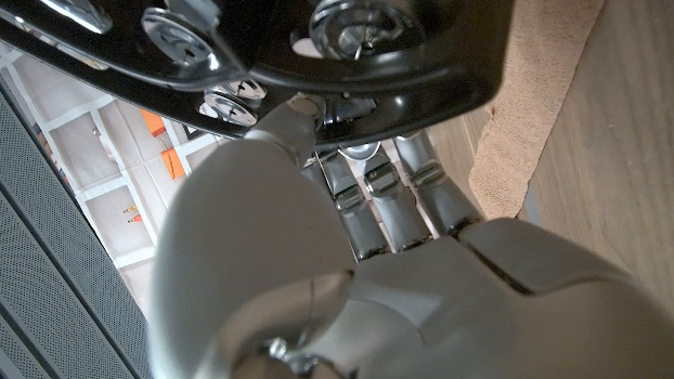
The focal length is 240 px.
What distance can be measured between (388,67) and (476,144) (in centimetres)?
29.9

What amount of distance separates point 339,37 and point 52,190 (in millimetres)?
1636

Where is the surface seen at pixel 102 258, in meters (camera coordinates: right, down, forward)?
(-1.191, 0.322, 1.199)

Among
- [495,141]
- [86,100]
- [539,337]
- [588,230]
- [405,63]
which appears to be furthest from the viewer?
[86,100]

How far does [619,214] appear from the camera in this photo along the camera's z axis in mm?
158

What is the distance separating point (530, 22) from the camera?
0.168 meters

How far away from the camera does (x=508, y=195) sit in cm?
27.6

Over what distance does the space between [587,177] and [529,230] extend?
162mm

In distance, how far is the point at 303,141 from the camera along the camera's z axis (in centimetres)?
8.5

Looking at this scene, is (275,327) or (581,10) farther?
(581,10)

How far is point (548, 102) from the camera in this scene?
0.178 metres

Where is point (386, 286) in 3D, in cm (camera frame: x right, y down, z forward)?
(1.1, 2.0, 5.5)

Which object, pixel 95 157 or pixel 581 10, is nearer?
pixel 581 10

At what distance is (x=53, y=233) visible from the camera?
1.033 metres

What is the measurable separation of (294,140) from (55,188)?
162.8cm

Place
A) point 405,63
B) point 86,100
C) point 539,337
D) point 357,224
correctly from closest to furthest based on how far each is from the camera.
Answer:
point 539,337 < point 405,63 < point 357,224 < point 86,100

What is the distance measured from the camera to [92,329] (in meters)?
1.112

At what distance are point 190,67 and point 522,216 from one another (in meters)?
0.324

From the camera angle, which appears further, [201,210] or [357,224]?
[357,224]

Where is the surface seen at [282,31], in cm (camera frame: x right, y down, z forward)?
(-1.8, -4.6, 7.8)

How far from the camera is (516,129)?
22.2 centimetres

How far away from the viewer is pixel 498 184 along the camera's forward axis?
11.24 inches

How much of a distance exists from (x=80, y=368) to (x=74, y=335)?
14.2 cm
